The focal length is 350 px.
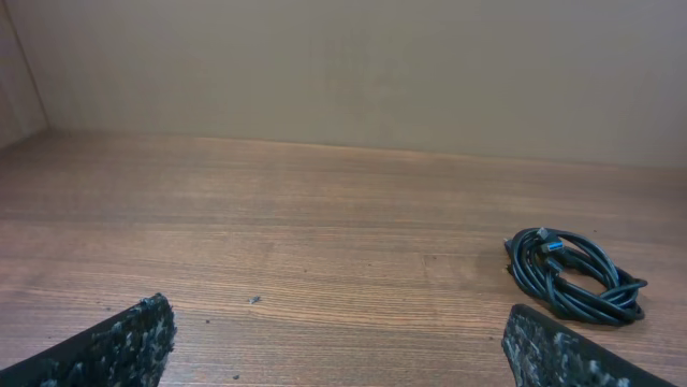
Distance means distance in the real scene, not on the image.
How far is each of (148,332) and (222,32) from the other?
1.827 ft

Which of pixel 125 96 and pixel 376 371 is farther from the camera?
pixel 125 96

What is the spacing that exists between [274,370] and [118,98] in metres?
0.565

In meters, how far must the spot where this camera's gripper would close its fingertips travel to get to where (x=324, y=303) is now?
0.228

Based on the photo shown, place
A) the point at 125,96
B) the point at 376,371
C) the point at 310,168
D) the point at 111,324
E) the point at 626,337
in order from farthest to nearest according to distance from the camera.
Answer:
1. the point at 125,96
2. the point at 310,168
3. the point at 626,337
4. the point at 376,371
5. the point at 111,324

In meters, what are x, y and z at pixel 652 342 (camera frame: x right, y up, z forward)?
(0.267, -0.128, 0.298)

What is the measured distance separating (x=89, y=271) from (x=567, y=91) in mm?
695

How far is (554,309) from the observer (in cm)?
31.1

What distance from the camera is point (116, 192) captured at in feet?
1.464

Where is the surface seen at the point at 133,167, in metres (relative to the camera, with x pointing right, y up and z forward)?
(-0.310, 0.040, 0.508)

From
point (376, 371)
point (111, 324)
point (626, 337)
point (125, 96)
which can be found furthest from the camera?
point (125, 96)

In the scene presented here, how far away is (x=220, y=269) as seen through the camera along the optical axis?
34.1cm

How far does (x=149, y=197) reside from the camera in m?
0.441

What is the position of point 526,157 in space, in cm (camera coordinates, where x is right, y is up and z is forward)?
(33.0, 6.7, 62.7)

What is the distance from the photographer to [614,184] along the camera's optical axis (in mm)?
561

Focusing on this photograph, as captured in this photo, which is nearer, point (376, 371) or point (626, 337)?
point (376, 371)

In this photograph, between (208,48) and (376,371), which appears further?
(208,48)

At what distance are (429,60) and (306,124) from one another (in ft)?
0.750

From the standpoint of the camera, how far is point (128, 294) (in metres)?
0.307

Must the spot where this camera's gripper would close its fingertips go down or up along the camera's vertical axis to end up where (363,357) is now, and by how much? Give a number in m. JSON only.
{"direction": "down", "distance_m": 0.093}

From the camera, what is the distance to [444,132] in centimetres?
60.9

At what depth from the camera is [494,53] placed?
53.9 centimetres

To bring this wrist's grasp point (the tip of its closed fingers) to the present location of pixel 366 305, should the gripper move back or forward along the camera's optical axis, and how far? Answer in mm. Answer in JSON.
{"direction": "forward", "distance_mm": 219}

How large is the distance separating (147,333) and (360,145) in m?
0.563

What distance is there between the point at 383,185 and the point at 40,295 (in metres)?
0.397

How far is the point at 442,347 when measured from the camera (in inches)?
11.09

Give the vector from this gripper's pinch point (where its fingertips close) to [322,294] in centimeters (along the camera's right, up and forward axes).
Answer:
(-1.9, -5.8, 22.8)
